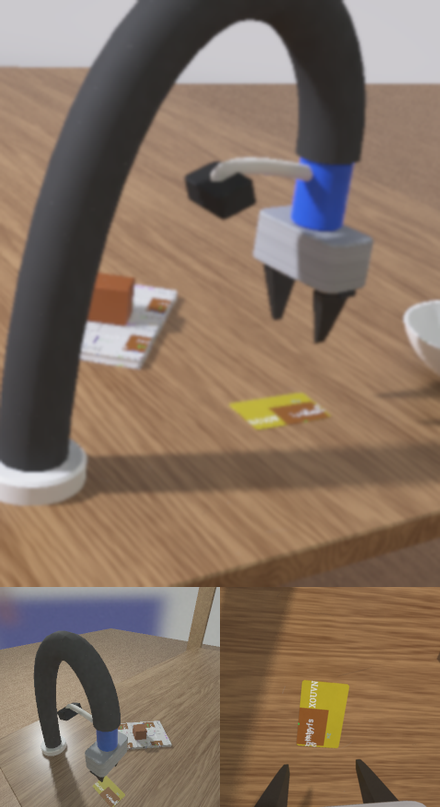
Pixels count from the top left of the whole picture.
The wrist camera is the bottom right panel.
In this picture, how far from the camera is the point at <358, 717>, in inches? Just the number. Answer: 10
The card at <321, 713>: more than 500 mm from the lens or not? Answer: No
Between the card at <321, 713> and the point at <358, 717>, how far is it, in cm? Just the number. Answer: 5
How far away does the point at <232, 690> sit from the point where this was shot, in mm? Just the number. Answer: 226
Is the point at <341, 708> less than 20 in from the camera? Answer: Yes
